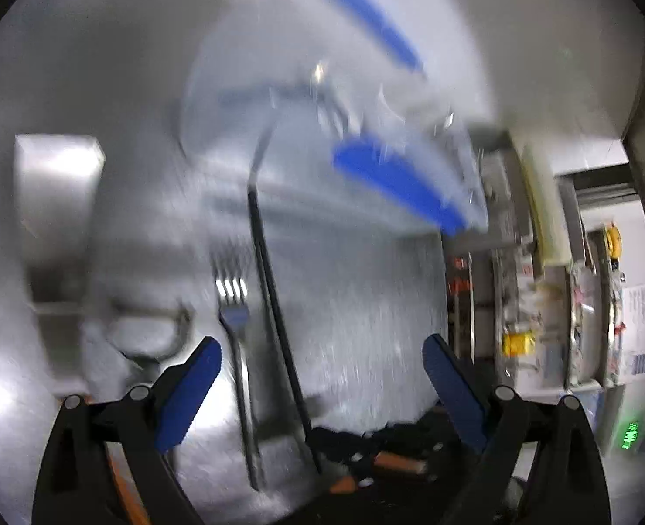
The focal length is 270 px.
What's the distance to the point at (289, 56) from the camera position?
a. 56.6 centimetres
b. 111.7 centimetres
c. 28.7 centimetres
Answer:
c
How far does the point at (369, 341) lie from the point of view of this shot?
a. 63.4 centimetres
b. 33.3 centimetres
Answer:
b
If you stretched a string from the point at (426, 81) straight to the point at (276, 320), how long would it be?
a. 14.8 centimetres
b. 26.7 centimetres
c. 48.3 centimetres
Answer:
c
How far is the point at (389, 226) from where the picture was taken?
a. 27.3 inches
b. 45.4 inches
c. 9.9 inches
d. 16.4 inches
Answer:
d
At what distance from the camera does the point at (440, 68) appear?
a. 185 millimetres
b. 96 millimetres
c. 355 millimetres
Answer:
c
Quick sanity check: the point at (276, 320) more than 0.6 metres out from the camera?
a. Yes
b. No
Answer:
b
